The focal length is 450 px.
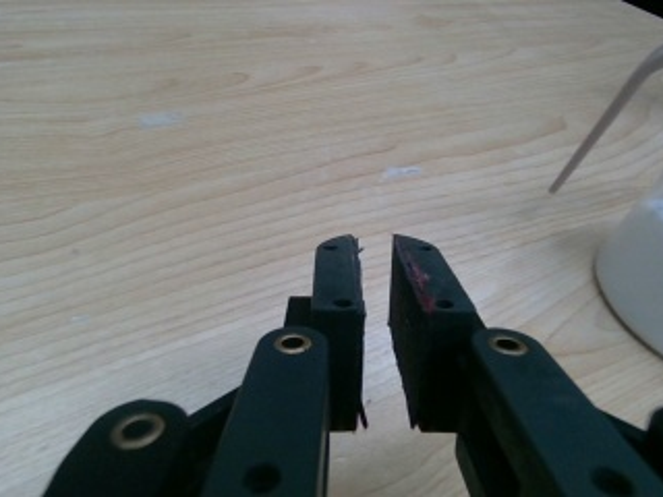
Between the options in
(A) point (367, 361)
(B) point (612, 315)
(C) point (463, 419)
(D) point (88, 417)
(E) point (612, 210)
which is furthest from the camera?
(E) point (612, 210)

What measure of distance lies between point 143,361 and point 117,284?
33 mm

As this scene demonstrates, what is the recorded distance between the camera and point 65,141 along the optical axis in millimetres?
206

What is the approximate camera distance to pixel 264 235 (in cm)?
18.3

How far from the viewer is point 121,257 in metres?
0.165

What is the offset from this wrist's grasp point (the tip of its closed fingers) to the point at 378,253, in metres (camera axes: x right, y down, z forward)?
(0.010, -0.005, 0.072)

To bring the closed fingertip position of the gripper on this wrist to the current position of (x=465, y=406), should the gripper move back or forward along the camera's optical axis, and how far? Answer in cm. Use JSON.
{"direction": "back", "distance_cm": 3.9}

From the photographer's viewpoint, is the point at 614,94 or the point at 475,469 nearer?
the point at 475,469

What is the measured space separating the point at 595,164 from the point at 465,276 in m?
0.138

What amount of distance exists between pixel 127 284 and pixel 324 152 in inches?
4.61

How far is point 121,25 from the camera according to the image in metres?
0.297

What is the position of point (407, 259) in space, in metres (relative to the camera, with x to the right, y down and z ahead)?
(0.016, 0.002, 0.094)

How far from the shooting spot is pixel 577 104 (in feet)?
1.030

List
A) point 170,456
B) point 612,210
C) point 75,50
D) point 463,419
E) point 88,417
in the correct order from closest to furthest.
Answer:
point 170,456, point 463,419, point 88,417, point 612,210, point 75,50

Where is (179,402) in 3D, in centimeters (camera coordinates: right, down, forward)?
(-4.5, 4.5, 13.1)

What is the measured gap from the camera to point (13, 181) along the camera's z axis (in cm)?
18.4

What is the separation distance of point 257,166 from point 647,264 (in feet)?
0.544

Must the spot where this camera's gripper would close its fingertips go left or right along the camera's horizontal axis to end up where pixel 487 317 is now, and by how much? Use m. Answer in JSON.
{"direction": "right", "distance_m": 0.050}

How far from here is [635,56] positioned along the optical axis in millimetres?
404

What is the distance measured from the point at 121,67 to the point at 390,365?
231 millimetres

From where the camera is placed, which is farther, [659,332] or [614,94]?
[614,94]

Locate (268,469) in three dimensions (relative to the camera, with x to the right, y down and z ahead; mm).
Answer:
(-7, 24, 48)

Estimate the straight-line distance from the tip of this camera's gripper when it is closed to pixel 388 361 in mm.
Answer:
49

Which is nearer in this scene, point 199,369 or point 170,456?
point 170,456

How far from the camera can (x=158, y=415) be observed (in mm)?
59

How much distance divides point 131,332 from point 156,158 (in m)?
0.094

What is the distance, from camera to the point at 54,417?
4.88 inches
